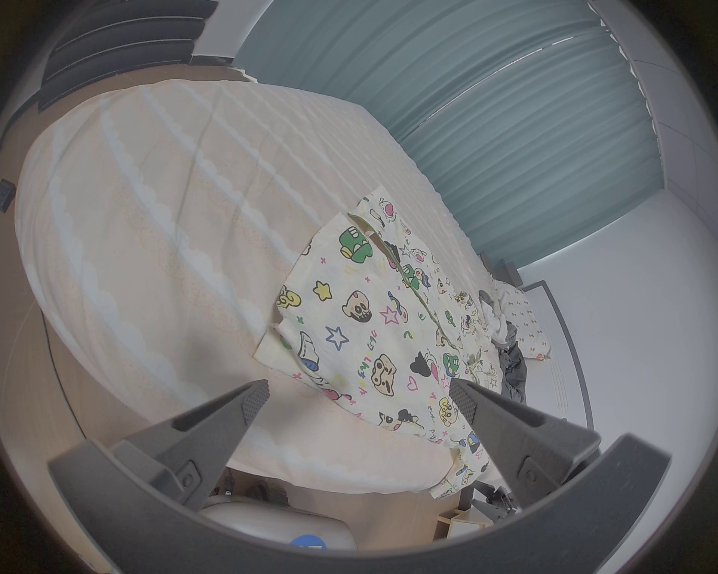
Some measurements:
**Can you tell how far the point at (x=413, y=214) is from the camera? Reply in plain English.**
By my estimate, the point at (x=413, y=214) is 22.1 in from the camera.

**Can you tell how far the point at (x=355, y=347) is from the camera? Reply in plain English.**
By my estimate, the point at (x=355, y=347) is 8.0 in from the camera.

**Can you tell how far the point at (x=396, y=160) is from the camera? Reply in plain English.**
By my estimate, the point at (x=396, y=160) is 30.1 in from the camera.

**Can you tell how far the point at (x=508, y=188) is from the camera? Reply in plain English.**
By my estimate, the point at (x=508, y=188) is 47.3 in from the camera.

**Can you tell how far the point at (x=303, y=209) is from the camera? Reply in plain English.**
By my estimate, the point at (x=303, y=209) is 9.3 in from the camera.

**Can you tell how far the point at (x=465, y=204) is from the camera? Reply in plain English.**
By my estimate, the point at (x=465, y=204) is 55.5 in from the camera.

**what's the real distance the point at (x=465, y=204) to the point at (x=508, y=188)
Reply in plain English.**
Measured in 3D, the distance from the point at (x=465, y=204) to the point at (x=508, y=188) is 15.3 in.

